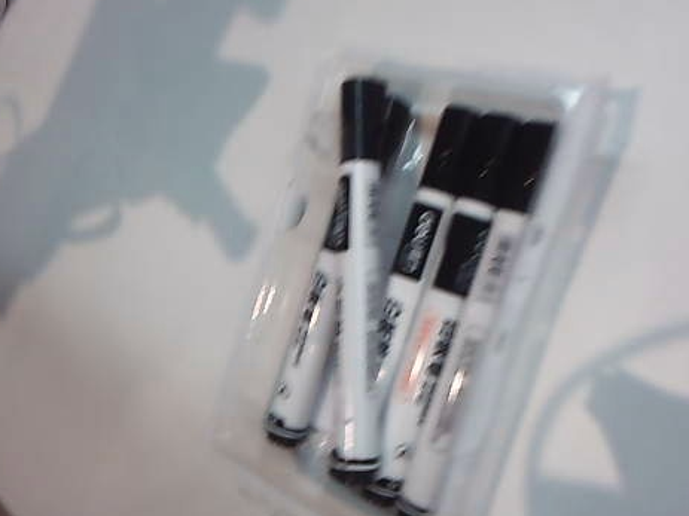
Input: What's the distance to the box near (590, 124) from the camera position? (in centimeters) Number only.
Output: 20.7
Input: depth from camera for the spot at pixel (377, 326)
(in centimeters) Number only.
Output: 23.5
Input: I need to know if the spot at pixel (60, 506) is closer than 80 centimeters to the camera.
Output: yes
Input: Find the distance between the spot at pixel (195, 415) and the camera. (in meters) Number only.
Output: 0.310
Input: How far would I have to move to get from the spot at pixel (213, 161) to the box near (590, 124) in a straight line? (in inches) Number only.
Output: 7.1
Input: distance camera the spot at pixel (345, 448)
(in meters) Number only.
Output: 0.226
